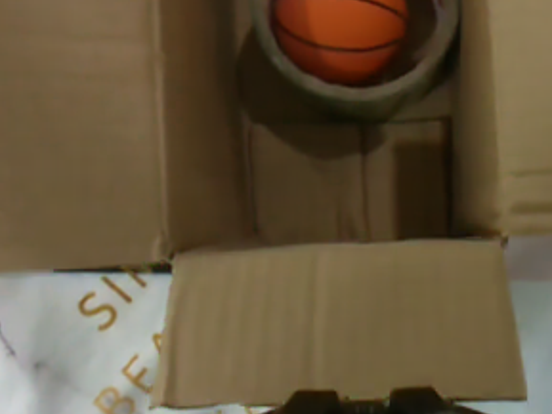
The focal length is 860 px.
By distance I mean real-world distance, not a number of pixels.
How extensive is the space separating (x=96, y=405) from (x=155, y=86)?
20.2 cm

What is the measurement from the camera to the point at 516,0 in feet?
0.86

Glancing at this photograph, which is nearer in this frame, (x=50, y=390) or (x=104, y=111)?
(x=104, y=111)

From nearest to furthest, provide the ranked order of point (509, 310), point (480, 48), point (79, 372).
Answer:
point (509, 310) < point (480, 48) < point (79, 372)

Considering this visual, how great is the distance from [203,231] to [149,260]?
0.04 metres

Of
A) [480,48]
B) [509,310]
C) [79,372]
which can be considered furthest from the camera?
[79,372]

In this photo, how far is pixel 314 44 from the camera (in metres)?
0.36

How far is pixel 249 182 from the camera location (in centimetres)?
41.0

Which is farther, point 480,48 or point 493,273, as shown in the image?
point 480,48

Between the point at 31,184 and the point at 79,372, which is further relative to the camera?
the point at 79,372

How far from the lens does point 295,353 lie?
0.27 meters

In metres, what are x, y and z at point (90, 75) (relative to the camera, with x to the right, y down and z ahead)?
(-0.057, -0.041, 0.274)

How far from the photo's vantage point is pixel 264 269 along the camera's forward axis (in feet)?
0.90

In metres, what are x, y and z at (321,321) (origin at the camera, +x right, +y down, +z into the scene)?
(0.014, 0.036, 0.271)

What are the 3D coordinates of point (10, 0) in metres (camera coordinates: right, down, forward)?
(-0.078, -0.062, 0.266)

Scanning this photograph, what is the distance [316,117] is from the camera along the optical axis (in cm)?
40.8

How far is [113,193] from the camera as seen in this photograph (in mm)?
276

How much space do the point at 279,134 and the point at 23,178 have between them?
16.2 centimetres

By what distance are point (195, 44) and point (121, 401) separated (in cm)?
18.4

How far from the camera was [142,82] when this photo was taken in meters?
0.28

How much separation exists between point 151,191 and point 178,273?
2.7cm

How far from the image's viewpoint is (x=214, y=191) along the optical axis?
0.34 meters

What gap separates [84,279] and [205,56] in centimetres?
14.0
